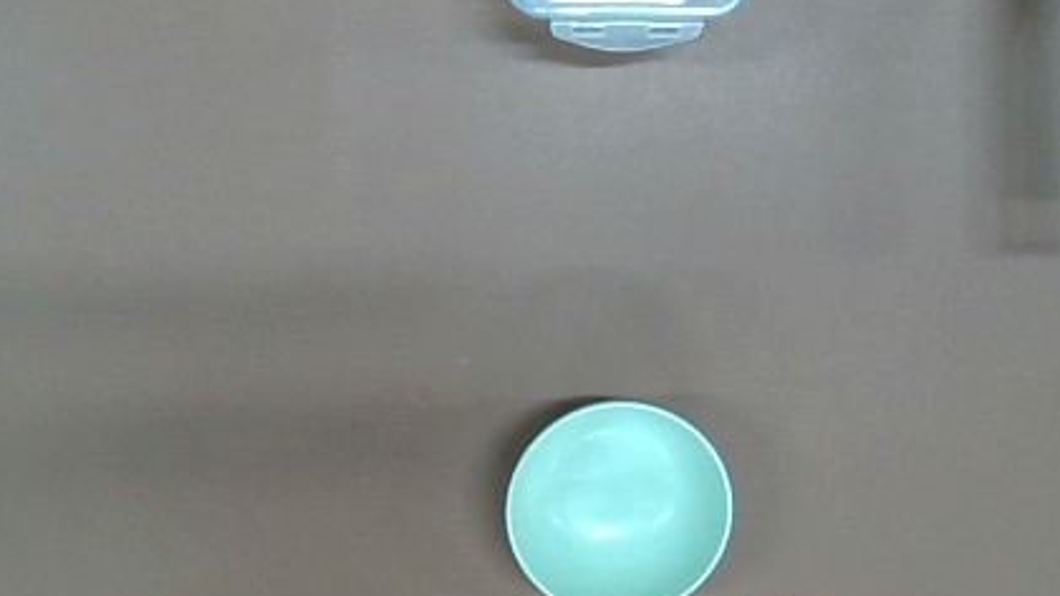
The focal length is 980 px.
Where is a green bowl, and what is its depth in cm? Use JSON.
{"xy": [622, 491], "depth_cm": 61.8}
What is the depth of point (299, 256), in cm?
60.7
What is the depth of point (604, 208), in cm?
60.4
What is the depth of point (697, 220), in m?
0.606
